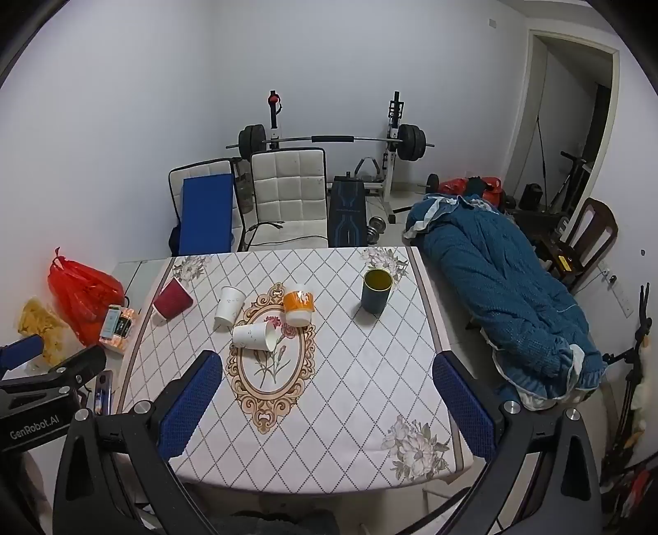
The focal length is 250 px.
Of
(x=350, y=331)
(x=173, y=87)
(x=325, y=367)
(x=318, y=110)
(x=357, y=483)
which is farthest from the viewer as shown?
(x=318, y=110)

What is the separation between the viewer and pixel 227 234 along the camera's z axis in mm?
1221

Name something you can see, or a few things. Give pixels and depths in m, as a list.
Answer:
- orange-banded cup [299,307]: 0.605 m
- red cup [173,303]: 0.627 m
- patterned worktop [362,391]: 0.529 m
- white cup [253,336]: 0.555 m

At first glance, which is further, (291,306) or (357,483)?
(291,306)

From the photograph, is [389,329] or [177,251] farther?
[177,251]

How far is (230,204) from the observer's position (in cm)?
121.0

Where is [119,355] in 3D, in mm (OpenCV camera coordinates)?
(-628, 229, 552)

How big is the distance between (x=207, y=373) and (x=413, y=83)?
8.099 feet

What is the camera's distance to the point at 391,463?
41.3cm

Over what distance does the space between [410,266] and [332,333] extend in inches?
13.64

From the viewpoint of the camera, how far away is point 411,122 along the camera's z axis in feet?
6.373

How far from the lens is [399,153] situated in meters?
1.911

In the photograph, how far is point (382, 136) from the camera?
206.5 centimetres

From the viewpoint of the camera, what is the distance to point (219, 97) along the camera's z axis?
161.1 centimetres

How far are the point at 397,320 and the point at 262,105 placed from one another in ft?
6.901

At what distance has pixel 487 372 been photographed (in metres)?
1.236

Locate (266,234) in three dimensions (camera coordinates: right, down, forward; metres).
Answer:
(-0.337, -0.255, 1.380)

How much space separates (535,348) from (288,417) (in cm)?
104.6
